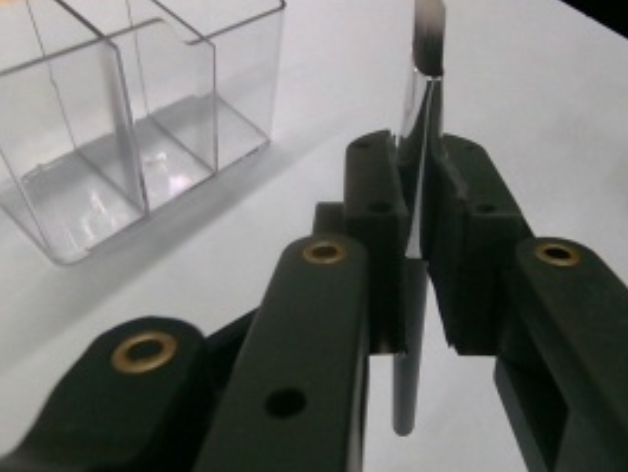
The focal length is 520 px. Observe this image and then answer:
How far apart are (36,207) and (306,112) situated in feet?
0.54

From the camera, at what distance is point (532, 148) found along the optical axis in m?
0.33

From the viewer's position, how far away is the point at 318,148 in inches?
11.93

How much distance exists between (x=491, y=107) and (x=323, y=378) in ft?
1.10

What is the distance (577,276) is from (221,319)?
7.23 inches

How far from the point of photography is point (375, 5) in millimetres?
407

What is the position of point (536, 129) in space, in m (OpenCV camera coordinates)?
(0.156, -0.075, 0.343)

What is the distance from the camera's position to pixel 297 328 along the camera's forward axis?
0.212 feet

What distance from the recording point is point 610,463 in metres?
0.05

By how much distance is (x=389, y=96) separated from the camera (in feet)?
1.12

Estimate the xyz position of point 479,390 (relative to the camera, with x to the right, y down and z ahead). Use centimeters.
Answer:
(7.5, 7.0, 22.5)

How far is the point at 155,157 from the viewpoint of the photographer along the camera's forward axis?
0.23 metres

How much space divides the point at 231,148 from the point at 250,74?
0.144 ft

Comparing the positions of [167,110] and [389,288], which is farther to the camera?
[167,110]

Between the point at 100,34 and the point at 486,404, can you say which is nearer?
the point at 100,34

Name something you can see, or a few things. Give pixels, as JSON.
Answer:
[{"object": "slim dark brush-like stick", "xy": [423, 119]}]

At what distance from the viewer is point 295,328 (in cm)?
6.5

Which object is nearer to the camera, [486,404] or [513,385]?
[513,385]
